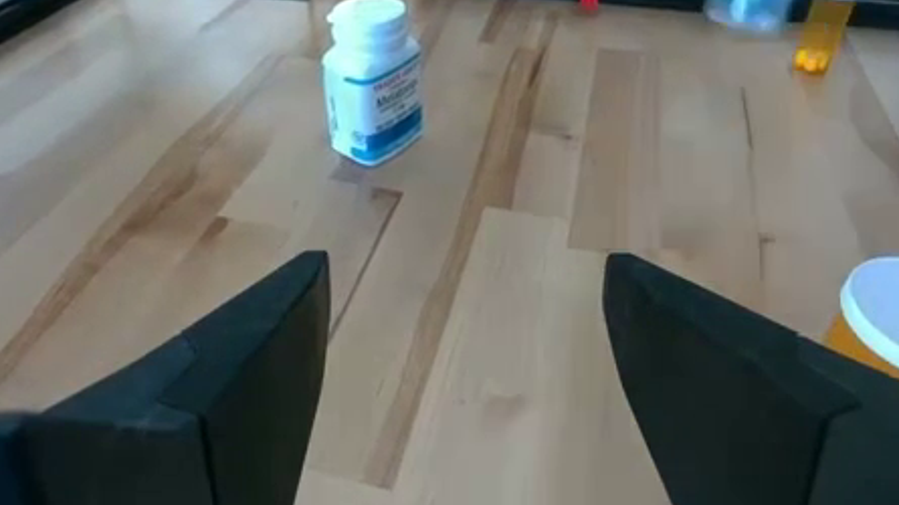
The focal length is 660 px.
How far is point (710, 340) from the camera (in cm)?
7.5
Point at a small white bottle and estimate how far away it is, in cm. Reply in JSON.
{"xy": [374, 55], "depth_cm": 33.4}
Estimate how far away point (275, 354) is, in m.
0.077
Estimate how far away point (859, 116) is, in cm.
39.6
